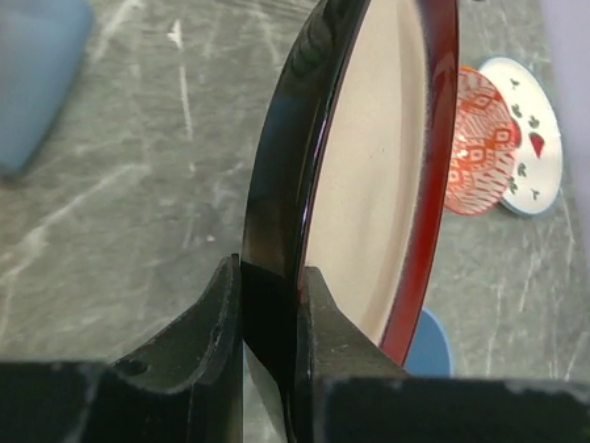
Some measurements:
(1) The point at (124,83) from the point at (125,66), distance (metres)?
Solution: 0.013 metres.
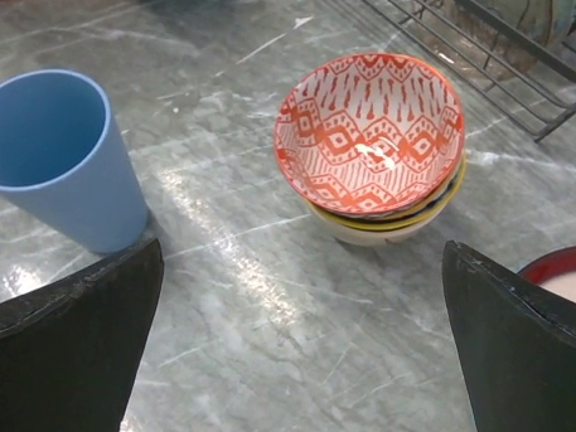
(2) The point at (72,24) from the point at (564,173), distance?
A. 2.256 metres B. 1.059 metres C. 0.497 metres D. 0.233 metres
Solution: C
